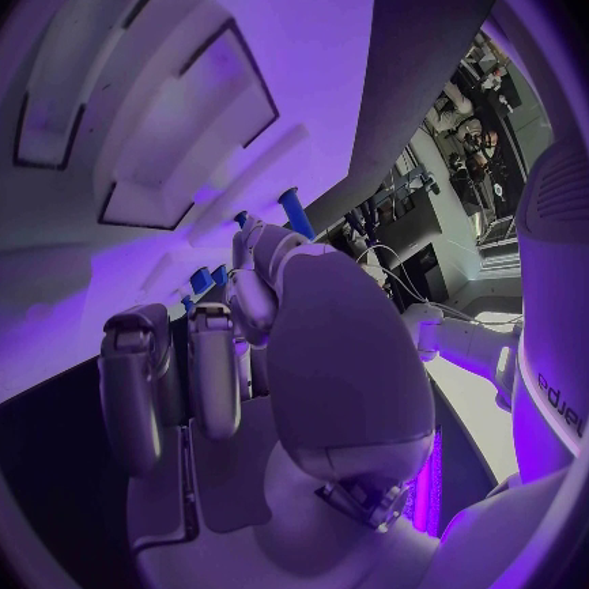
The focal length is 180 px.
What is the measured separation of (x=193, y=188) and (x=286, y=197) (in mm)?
106

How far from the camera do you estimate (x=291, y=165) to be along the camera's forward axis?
0.122 m

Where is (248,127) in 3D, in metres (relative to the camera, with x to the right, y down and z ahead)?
(-0.017, -0.051, 0.056)

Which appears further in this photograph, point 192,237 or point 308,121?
point 192,237

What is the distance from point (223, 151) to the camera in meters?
0.061

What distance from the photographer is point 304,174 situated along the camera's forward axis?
149 millimetres

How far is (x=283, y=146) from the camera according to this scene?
0.334ft

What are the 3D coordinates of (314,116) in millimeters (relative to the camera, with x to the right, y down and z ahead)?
(15, -92, 96)

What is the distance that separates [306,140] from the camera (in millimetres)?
106

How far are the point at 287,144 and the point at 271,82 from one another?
0.043m

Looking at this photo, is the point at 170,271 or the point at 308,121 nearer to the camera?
the point at 308,121

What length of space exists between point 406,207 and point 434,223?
0.256 m

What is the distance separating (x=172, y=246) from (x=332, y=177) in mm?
194

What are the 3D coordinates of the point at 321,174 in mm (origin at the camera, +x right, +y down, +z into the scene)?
(31, -106, 185)

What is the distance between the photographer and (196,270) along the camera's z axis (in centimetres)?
17.7

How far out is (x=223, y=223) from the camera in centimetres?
13.5

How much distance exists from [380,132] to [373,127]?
31 millimetres

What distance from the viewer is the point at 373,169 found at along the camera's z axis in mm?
303

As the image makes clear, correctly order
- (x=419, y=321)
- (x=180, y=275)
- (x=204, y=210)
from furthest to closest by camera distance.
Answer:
(x=419, y=321) → (x=180, y=275) → (x=204, y=210)

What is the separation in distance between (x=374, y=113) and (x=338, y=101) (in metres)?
0.075

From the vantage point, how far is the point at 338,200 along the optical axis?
0.365 meters

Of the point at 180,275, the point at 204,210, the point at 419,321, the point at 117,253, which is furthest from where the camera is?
the point at 419,321

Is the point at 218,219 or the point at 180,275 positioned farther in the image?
the point at 180,275
